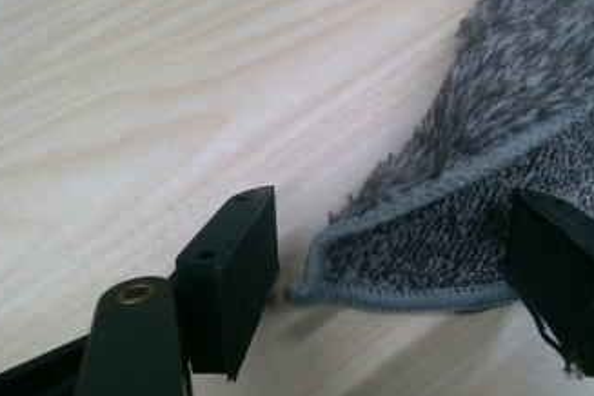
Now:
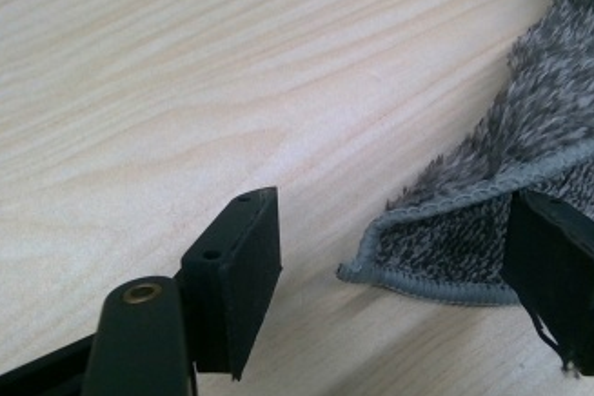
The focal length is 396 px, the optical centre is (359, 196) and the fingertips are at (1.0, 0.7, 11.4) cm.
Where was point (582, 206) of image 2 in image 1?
[550, 191]
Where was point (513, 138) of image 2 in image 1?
[458, 130]
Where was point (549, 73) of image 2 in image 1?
[494, 52]
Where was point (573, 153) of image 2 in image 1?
[525, 139]
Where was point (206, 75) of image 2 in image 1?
[146, 58]
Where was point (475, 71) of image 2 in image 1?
[431, 44]
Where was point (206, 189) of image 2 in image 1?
[140, 177]
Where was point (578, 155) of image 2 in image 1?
[531, 140]
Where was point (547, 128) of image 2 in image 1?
[494, 114]
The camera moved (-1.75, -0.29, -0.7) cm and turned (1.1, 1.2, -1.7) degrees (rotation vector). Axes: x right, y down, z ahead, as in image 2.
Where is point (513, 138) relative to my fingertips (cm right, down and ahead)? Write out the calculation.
Match in image 1: (458, 130)
Lens distortion: small
With the camera's turn undone = (458, 130) rotated by (-1.1, -1.2, 1.7) degrees = (451, 141)
Disparity in x = 451 - 513 = -62 px
Pixels from centre = 451 - 359 = 92 px
Depth = (focal length * move right - pixels from centre * move ahead) / disparity = (396 * (-1.75) - 92 * (-0.7)) / (-62) = (-693 - (-64.4)) / (-62) = -628.6 / (-62) = 10.1 cm
Right of the camera = (x - centre x) * depth / focal length = (513 - 359) * 10.1 / 396 = 3.9 cm
Down from the camera = (y - centre y) * depth / focal length = (138 - 196) * 10.1 / 396 = -1.5 cm
Offset = (right, down, depth) - fingertips = (3.9, -1.5, 10.1) - (1.0, 0.7, 11.4) = (2.9, -2.2, -1.3) cm
Between the fingers? no
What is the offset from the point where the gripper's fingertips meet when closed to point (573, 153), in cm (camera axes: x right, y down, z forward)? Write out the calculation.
Match in image 1: (525, 139)
Lens distortion: small
With the camera's turn undone = (525, 139) rotated by (-1.1, -1.2, 1.7) degrees = (516, 152)
Disparity in x = 516 - 573 = -57 px
Pixels from centre = 516 - 359 = 157 px
Depth = (focal length * move right - pixels from centre * move ahead) / disparity = (396 * (-1.75) - 157 * (-0.7)) / (-57) = (-693 - (-109.9)) / (-57) = -583.1 / (-57) = 10.2 cm
Right of the camera = (x - centre x) * depth / focal length = (573 - 359) * 10.2 / 396 = 5.5 cm
Down from the camera = (y - centre y) * depth / focal length = (153 - 196) * 10.2 / 396 = -1.1 cm
Offset = (right, down, depth) - fingertips = (5.5, -1.1, 10.2) - (1.0, 0.7, 11.4) = (4.5, -1.8, -1.2) cm
Between the fingers? no
